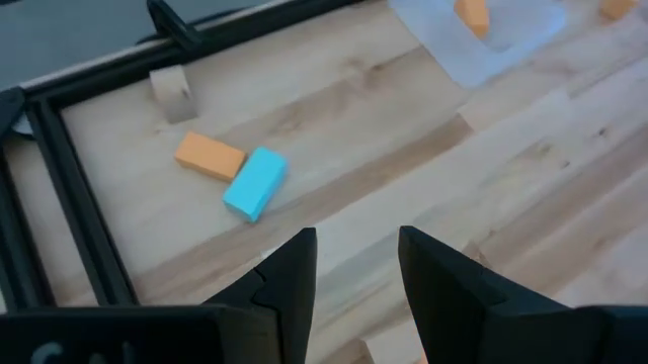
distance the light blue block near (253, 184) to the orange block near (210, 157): 5.5 cm
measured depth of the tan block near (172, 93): 31.7 cm
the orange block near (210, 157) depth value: 30.8 cm
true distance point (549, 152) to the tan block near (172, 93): 41.5 cm
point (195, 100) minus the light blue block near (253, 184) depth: 5.6 cm
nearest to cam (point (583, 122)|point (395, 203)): Point (395, 203)
